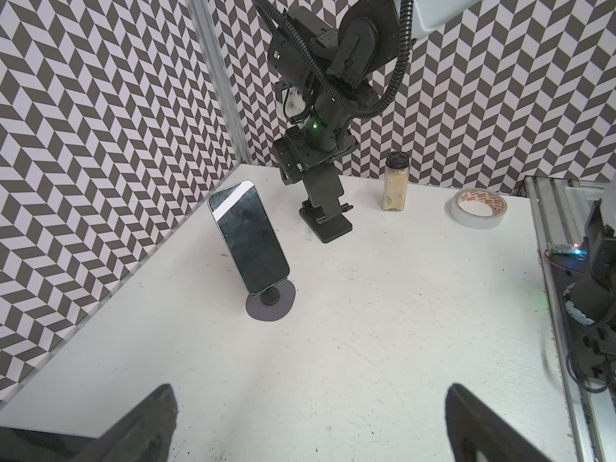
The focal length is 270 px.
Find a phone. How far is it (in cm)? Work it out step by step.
Pixel: (236, 206)
Opposite edges: (227, 247), (272, 227)
Span in the image = √((272 - 227)² + (247 - 227)²) = 49 px
Actual span ≈ 7.0 cm
Distance = focal length × actual span / span in the image = 270 × 7.0 / 49 = 38.6 cm
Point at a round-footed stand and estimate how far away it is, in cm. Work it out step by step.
Pixel: (269, 306)
Opposite edges: (248, 313), (295, 293)
Span in the image = √((295 - 248)² + (313 - 293)²) = 51 px
Actual span ≈ 8.2 cm
Distance = focal length × actual span / span in the image = 270 × 8.2 / 51 = 43.4 cm
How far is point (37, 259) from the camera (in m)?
0.432
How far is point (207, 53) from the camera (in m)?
0.653
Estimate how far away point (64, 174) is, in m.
0.447
